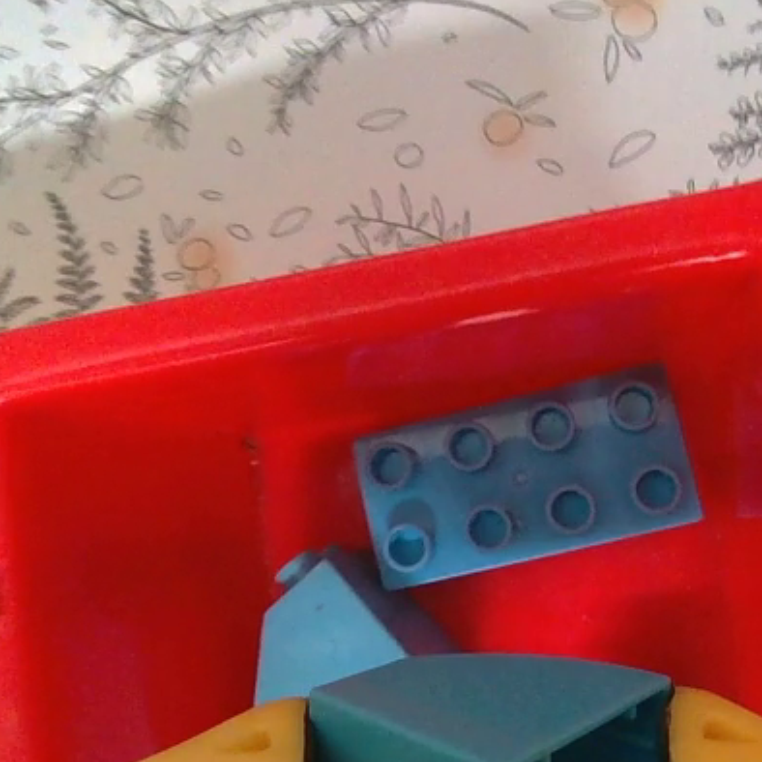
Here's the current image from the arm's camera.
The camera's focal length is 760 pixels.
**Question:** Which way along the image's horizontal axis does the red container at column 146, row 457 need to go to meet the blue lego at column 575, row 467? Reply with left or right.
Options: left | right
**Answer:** right

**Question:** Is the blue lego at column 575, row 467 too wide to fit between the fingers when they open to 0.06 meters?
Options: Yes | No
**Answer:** No

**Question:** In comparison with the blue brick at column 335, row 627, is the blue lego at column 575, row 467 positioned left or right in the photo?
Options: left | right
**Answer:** right

